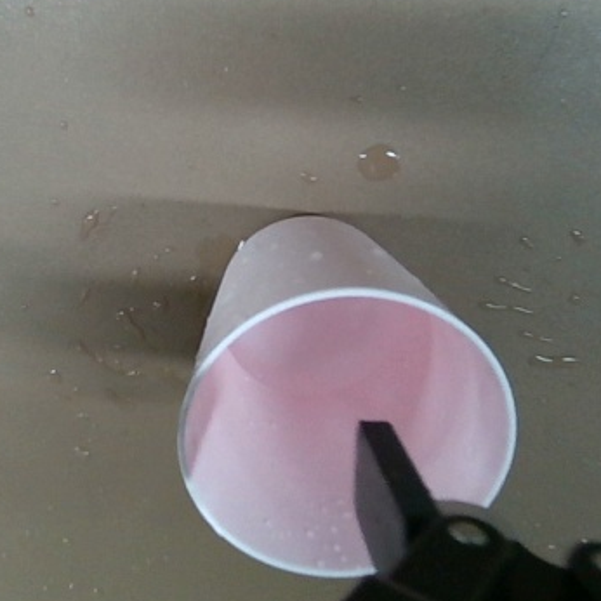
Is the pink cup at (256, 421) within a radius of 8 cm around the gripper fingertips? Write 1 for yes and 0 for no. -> 1
